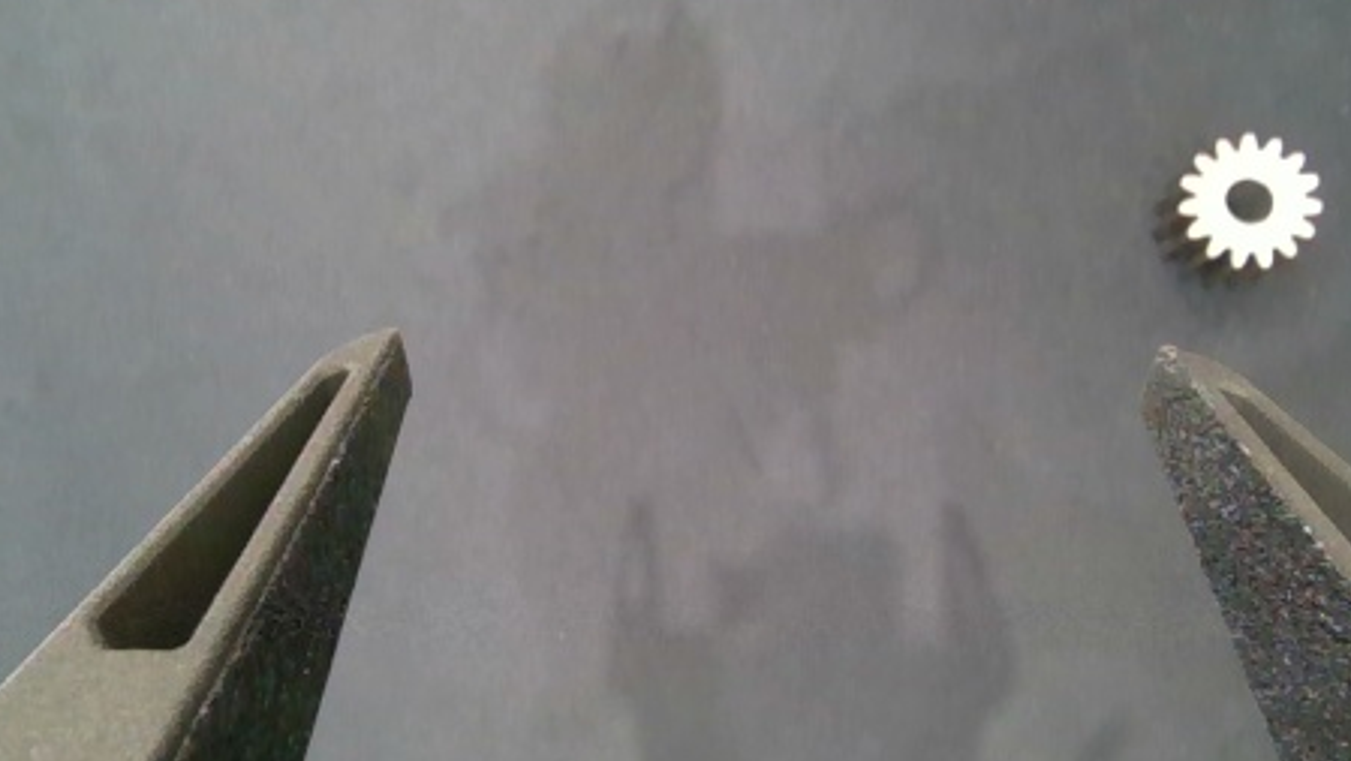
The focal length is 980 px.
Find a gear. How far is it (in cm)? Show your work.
Pixel: (1253, 169)
Opposite edges: (1177, 201), (1319, 201)
Span in the image = 1319 - 1177 = 142 px
True span ≈ 4.2 cm
Distance from the camera = focal length × true span / span in the image = 980 × 4.2 / 142 = 29.0 cm
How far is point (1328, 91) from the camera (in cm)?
32.9
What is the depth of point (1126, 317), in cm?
32.8
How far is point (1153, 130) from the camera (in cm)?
33.3
